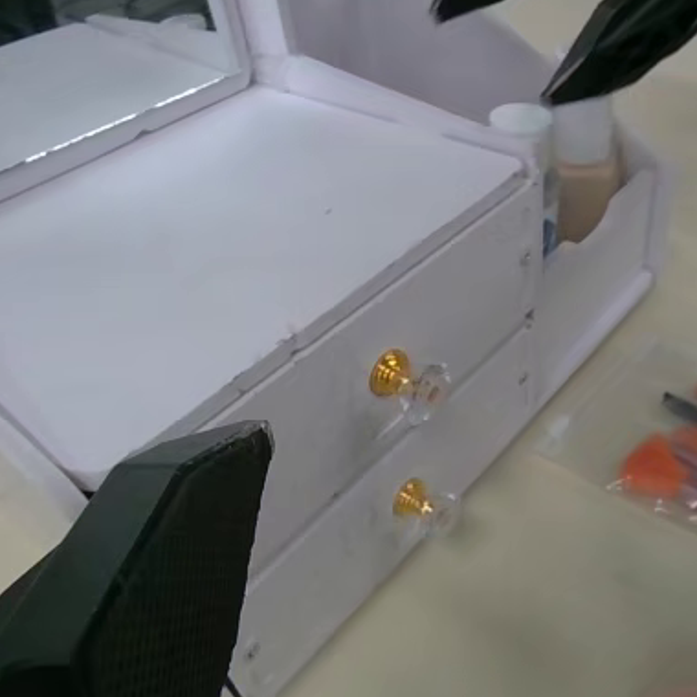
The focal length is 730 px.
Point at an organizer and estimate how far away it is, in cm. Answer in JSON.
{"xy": [307, 261], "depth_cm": 19.1}
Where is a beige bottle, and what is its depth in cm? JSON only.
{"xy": [587, 160], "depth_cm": 30.4}
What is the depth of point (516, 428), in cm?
28.9
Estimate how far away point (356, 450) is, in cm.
20.4
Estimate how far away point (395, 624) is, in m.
0.244
